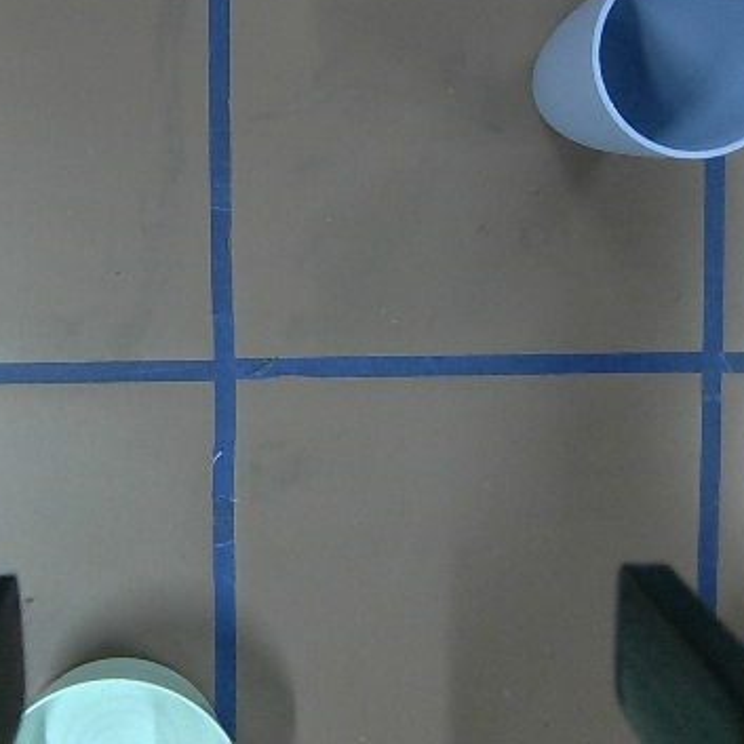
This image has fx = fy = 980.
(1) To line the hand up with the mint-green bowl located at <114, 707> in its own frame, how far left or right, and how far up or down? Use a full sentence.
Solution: The sideways and vertical offset from the gripper's axis to the mint-green bowl located at <114, 707> is 7.4 cm to the left and 19.3 cm down.
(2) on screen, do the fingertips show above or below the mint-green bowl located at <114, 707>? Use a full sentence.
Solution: In the picture, the fingertips are above the mint-green bowl located at <114, 707>.
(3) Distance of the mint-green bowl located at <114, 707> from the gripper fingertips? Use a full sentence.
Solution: The mint-green bowl located at <114, 707> sits 35.0 cm from the gripper's fingertips.
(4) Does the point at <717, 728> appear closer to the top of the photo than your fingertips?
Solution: No.
